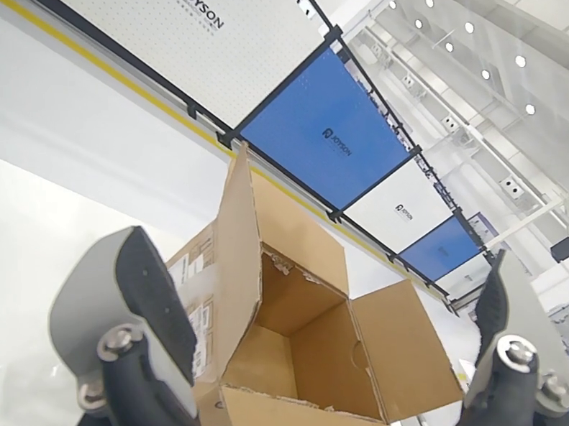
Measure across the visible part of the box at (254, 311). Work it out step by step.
True size ≈ 39.8 cm
Edge pixels: (180, 251), (389, 422)
Apparent size = √((389 − 180)² + (422 − 251)²) = 270 px
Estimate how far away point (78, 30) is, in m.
1.952
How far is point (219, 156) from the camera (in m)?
2.508
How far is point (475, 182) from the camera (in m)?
7.937
